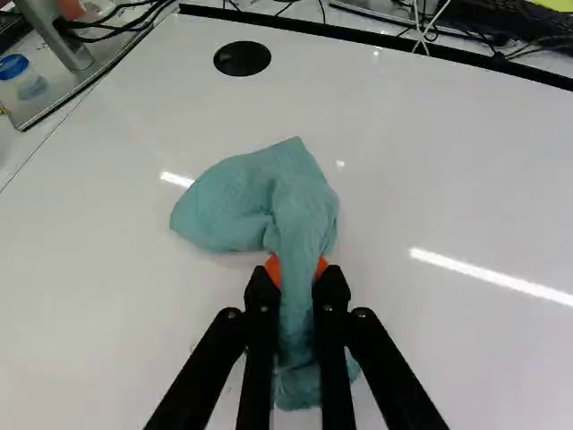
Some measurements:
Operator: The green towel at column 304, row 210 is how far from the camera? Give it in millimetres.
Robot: approximately 151 millimetres
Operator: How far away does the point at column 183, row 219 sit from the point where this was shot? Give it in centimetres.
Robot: approximately 20.5 centimetres
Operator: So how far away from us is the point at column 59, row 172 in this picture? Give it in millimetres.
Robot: approximately 250 millimetres
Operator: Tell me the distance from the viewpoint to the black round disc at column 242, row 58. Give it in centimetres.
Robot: approximately 32.9 centimetres
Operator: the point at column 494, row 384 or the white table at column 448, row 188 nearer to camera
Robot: the point at column 494, row 384
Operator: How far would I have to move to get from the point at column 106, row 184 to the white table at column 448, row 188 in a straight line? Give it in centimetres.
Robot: approximately 39.1 centimetres
